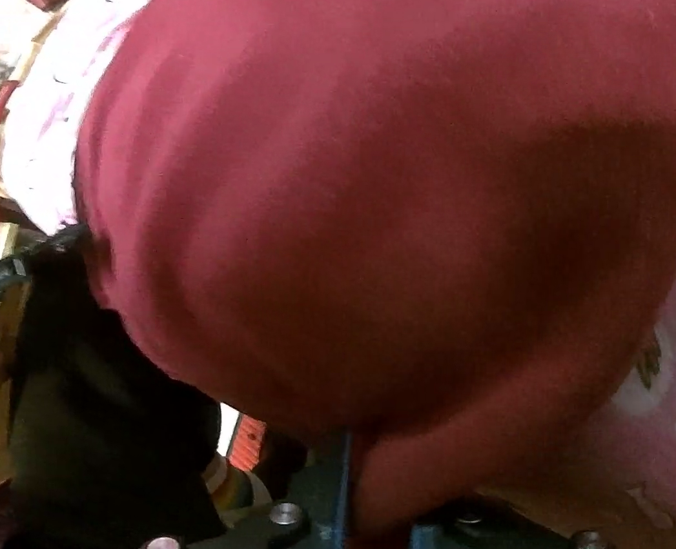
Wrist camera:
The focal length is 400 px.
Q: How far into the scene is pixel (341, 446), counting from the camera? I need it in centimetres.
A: It's about 10 cm away.
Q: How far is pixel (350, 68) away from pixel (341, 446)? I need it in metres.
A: Estimated: 0.09 m.
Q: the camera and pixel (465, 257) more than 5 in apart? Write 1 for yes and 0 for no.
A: 0
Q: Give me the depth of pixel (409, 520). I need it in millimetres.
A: About 79 mm.
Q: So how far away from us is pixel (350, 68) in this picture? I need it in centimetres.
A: It's roughly 7 cm from the lens.
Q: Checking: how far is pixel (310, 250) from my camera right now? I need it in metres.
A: Looks like 0.09 m.
